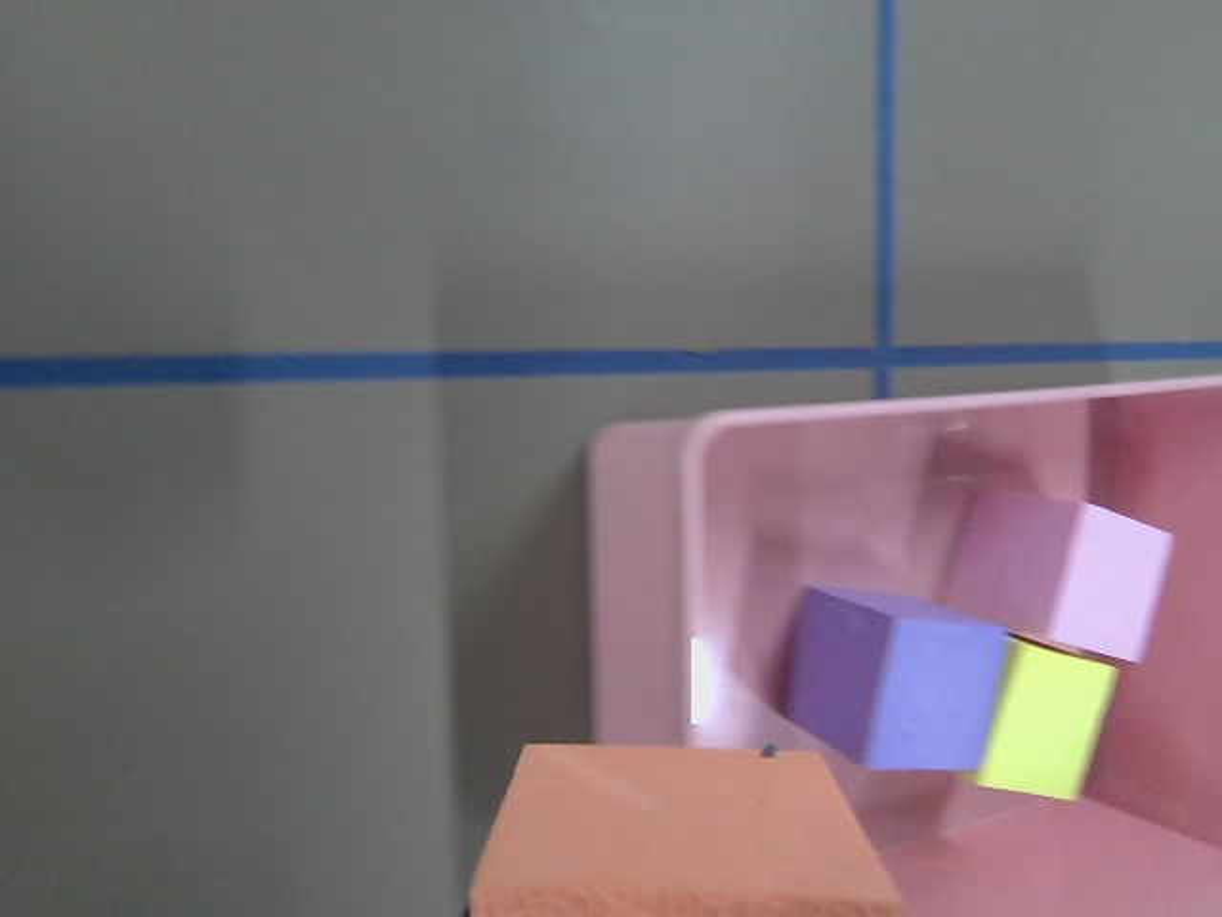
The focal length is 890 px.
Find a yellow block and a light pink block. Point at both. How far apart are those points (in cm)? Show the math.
Yellow block: at (1054, 698), depth ~ 38.6 cm
Light pink block: at (1066, 572), depth ~ 38.4 cm
Difference in the image plane ~ 5.5 cm
Depth difference = 38.6 - 38.4 = 0.2 cm
Distance = sqrt(difference in the image plane**2 + depth difference**2) = sqrt(5.5**2 + 0.2**2) = 5.5 cm
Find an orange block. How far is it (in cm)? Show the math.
Position in the image: (608, 830)
Opposite edges: (493, 831), (860, 831)
Apparent span = 860 - 493 = 367 px
True span ~ 5.5 cm
Depth = focal length * true span / apparent span = 890 * 5.5 / 367 = 13.3 cm
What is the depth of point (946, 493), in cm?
42.7
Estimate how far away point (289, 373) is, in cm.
31.0
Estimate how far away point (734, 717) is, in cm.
39.2
